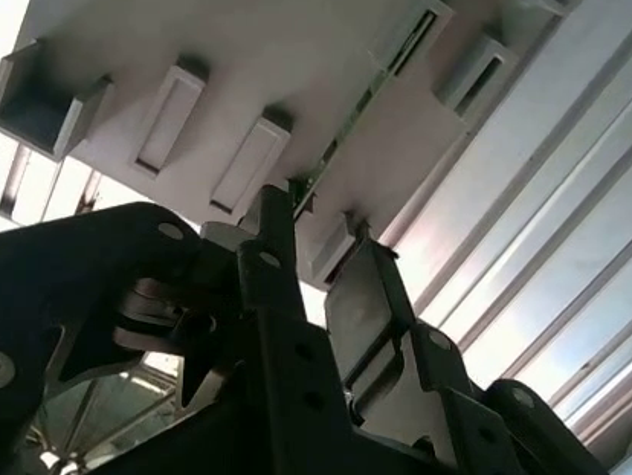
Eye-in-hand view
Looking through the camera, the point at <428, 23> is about 26.1 cm away.
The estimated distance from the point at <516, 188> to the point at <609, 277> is 8.3 cm.
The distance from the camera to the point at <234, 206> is 31.4 cm.
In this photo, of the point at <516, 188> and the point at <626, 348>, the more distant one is the point at <626, 348>.
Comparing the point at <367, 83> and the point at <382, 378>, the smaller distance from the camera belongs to the point at <382, 378>.
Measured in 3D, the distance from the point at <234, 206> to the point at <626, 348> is 25.8 cm.
